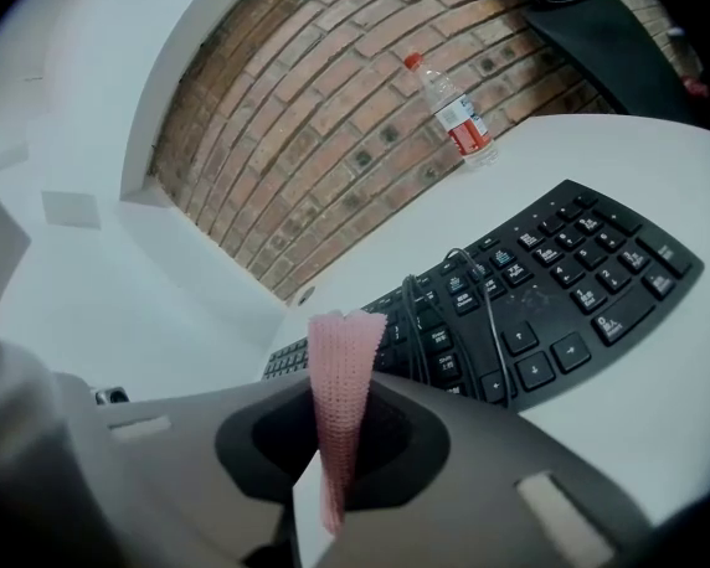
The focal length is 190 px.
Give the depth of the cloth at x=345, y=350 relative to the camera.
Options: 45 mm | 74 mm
74 mm
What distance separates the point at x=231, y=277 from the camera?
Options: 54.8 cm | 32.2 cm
54.8 cm
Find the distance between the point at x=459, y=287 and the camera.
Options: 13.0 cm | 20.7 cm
13.0 cm
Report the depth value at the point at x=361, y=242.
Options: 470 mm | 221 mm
470 mm
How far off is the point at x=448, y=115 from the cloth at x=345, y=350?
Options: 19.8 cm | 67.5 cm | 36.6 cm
36.6 cm
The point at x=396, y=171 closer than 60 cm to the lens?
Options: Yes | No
Yes
